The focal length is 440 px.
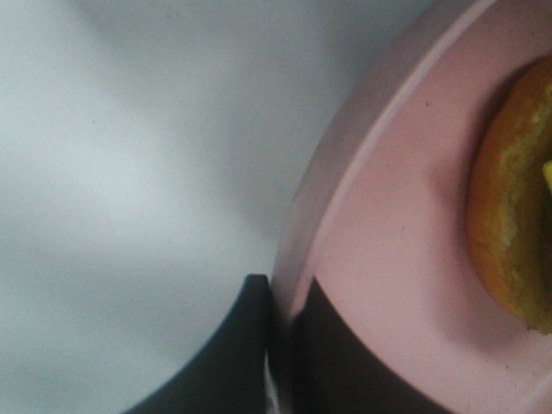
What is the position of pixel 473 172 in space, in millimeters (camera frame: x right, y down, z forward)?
(60, -11, 134)

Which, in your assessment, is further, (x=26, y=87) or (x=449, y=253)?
(x=26, y=87)

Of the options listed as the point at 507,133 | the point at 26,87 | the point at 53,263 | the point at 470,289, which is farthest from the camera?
the point at 53,263

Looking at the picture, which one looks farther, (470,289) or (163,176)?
(163,176)

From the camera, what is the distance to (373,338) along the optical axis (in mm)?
133

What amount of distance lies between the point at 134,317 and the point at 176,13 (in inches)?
5.76

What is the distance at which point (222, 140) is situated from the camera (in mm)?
219

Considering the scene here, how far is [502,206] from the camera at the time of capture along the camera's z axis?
0.129 meters

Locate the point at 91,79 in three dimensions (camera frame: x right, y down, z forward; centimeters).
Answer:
(-7.7, -5.3, 18.3)

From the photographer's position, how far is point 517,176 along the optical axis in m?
0.126

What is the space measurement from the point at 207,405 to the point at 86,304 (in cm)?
16.9

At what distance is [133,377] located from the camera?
234 mm

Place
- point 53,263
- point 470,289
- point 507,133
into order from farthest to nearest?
point 53,263 > point 470,289 > point 507,133

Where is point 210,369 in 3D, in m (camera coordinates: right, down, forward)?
(-0.011, 0.027, 0.074)

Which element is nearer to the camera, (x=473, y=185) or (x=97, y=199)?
(x=473, y=185)

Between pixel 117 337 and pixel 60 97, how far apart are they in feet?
0.387

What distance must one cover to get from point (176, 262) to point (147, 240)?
2.0 centimetres

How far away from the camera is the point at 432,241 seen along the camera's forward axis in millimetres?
136

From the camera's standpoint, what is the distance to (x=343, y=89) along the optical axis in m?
0.244

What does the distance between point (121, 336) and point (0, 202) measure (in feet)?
0.284

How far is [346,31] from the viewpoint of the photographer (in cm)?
23.4

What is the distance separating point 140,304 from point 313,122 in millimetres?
131

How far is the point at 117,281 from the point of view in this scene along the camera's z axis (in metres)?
0.214
